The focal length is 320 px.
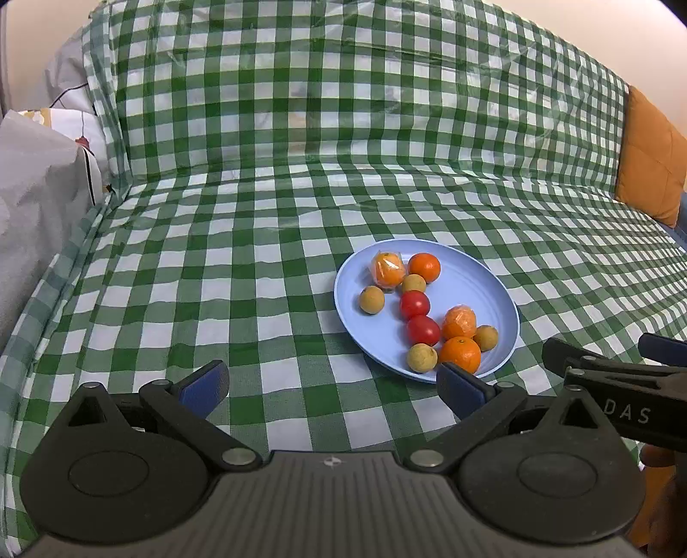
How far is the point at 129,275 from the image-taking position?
0.332 metres

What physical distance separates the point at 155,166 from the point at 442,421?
23.92 inches

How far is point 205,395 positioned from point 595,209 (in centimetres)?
95.3

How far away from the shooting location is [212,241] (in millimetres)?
395

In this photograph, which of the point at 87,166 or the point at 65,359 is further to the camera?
the point at 87,166

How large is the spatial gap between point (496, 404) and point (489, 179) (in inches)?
26.52

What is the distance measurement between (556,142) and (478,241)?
515 mm

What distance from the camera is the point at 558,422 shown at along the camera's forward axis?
0.207 ft

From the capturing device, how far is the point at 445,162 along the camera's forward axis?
2.088 feet

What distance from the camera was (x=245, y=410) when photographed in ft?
0.780

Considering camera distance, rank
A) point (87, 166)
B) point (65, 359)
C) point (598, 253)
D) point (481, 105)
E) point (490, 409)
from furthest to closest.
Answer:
point (481, 105) > point (598, 253) > point (87, 166) > point (65, 359) > point (490, 409)

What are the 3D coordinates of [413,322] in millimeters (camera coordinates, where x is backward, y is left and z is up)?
(-296, -75, -35)

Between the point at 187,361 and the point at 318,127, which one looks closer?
the point at 187,361

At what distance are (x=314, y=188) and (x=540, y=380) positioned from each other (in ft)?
1.418

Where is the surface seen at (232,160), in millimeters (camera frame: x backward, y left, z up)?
(-544, 190, 234)

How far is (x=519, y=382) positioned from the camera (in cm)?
27.0

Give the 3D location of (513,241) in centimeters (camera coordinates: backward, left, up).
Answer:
(-45.2, -28.7, 7.1)

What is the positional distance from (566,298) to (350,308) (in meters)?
0.322

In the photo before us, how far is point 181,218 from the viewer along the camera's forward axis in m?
0.426

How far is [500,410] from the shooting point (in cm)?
7.4

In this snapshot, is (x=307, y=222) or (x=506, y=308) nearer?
(x=506, y=308)

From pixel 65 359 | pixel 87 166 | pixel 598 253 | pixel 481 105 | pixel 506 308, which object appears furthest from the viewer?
pixel 481 105

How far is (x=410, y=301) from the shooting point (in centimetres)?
31.2
